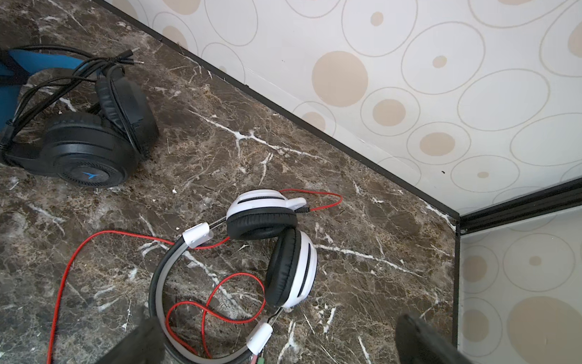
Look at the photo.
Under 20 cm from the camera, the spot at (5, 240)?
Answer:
Nope
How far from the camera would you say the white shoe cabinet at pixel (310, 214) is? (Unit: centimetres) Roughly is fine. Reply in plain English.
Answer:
I don't see any white shoe cabinet in this image.
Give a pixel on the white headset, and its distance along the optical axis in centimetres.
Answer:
(304, 264), 29 cm
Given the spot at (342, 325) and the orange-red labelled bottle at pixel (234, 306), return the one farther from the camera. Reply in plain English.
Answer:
I can't answer that: there isn't an orange-red labelled bottle in the photo.
